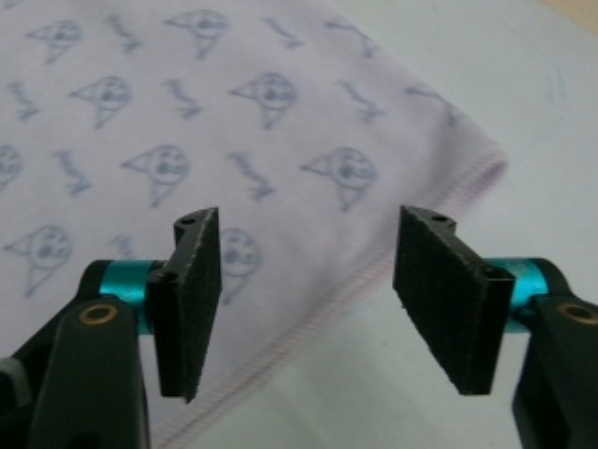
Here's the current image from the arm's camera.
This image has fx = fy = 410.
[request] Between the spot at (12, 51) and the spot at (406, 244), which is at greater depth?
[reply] That's the spot at (12, 51).
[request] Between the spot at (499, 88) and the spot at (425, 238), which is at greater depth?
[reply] That's the spot at (499, 88).
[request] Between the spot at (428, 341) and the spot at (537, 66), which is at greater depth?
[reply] That's the spot at (537, 66).
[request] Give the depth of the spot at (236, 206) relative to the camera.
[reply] Around 17.8 centimeters.
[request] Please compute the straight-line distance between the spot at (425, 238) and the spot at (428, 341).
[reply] They're about 2.2 centimeters apart.
